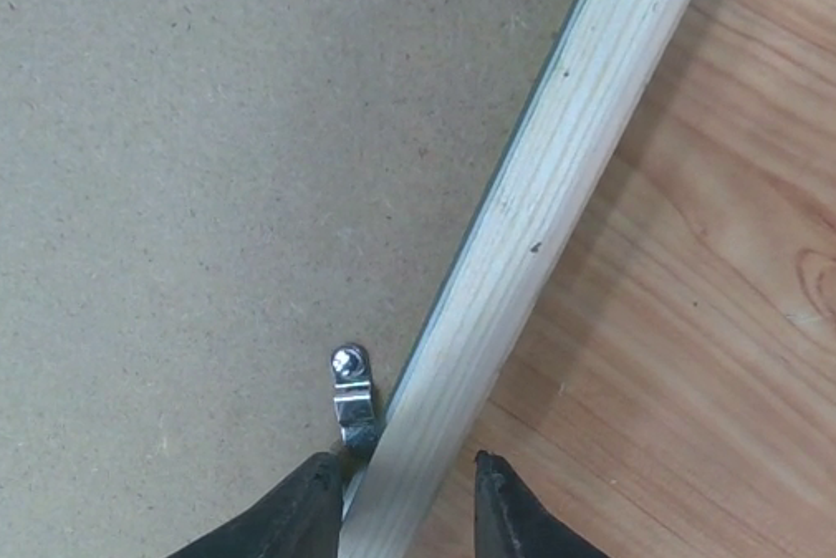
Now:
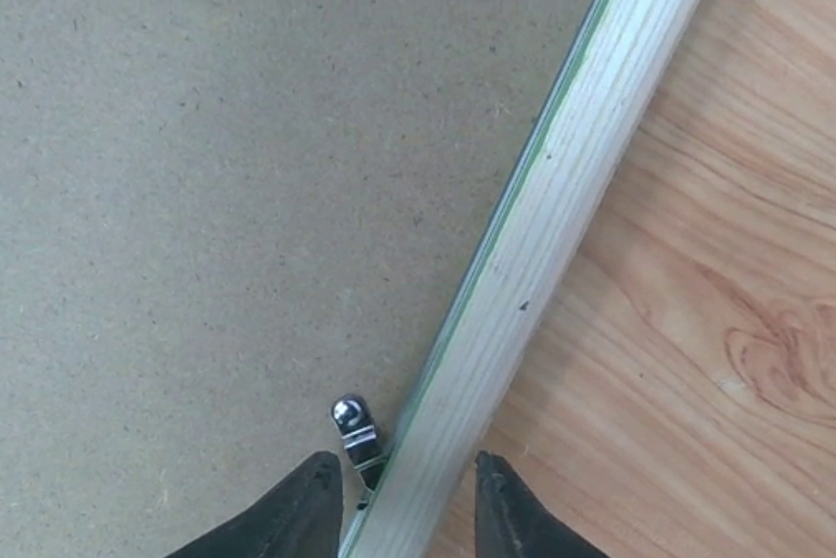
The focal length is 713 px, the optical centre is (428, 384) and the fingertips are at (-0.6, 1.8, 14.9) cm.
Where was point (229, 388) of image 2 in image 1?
[226, 332]
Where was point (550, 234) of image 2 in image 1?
[567, 163]
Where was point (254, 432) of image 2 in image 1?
[251, 380]
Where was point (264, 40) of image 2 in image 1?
out of view
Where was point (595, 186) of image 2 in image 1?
[624, 101]
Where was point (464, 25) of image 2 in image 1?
out of view
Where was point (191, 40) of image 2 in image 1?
out of view
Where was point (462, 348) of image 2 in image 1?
[465, 295]
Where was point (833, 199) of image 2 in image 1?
out of view
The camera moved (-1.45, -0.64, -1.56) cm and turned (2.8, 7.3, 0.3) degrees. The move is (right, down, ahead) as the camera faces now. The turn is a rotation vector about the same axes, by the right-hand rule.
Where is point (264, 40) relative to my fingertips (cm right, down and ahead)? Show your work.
Same point in image 1: out of view, so can't triangulate
Depth: about 13.7 cm
Right of the camera = (x - centre x) * depth / focal length = (264 - 428) * 13.7 / 713 = -3.2 cm
Down from the camera = (y - centre y) * depth / focal length = (40 - 384) * 13.7 / 713 = -6.6 cm
From the fingertips = (right, down, depth) - fingertips = (-3.2, -6.6, 13.7) - (-0.6, 1.8, 14.9) = (-2.6, -8.4, -1.2) cm
Between the fingers? no
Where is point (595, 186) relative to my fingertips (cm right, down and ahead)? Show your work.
Same point in image 1: (624, 101)
Lens distortion: small
Corrected for the turn = (624, 101) rotated by (-2.8, -7.3, -0.3) degrees = (525, 147)
Parallax in x = 525 - 595 = -70 px
Pixels from centre = 525 - 428 = 97 px
Depth = (focal length * move right - pixels from centre * move ahead) / parallax = (713 * (-1.45) - 97 * (-1.56)) / (-70) = (-1033.85 - (-151.32)) / (-70) = -882.53 / (-70) = 12.6 cm
Right of the camera = (x - centre x) * depth / focal length = (595 - 428) * 12.6 / 713 = 3.0 cm
Down from the camera = (y - centre y) * depth / focal length = (186 - 384) * 12.6 / 713 = -3.5 cm
From the fingertips = (right, down, depth) - fingertips = (3.0, -3.5, 12.6) - (-0.6, 1.8, 14.9) = (3.6, -5.3, -2.3) cm
Between the fingers? no
